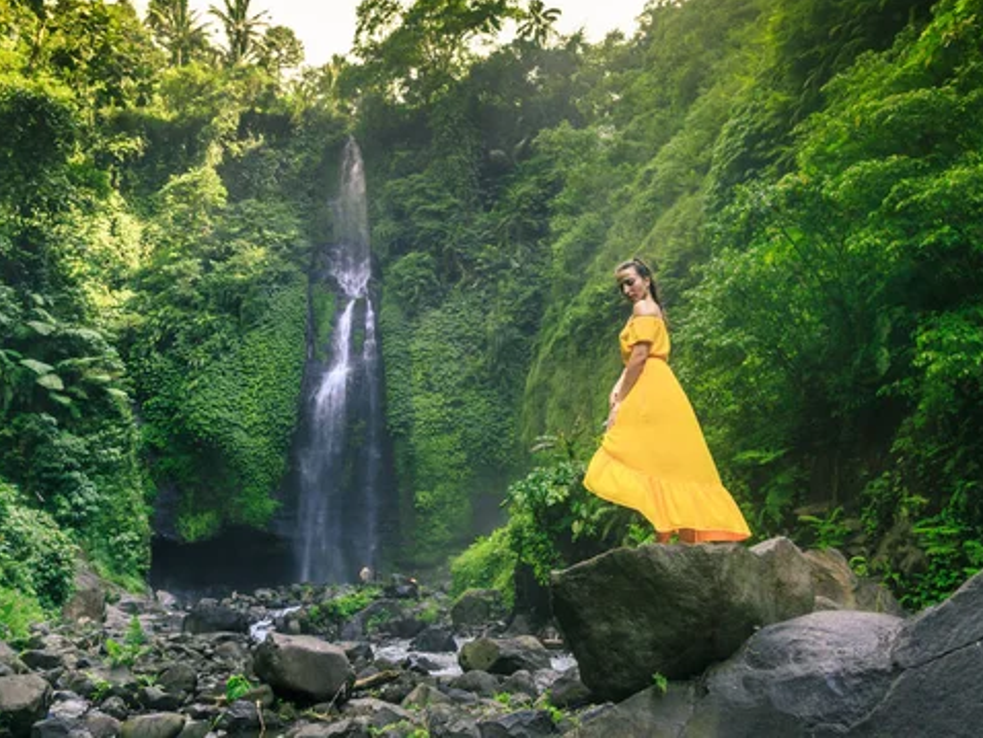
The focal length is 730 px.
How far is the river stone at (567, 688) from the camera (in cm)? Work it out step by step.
Edges: (549, 704), (584, 683)
Actual size ≈ 26.4 cm
Size in the image = √((584 − 549)² + (704 − 683)²) = 41 px
Distance = focal length × actual size / size in the image = 730 × 26.4 / 41 = 470.0 cm
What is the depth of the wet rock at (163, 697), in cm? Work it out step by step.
Edges: (138, 698), (182, 698)
Actual size ≈ 38.2 cm
Size in the image = 182 − 138 = 44 px
Distance = focal length × actual size / size in the image = 730 × 38.2 / 44 = 633.8 cm
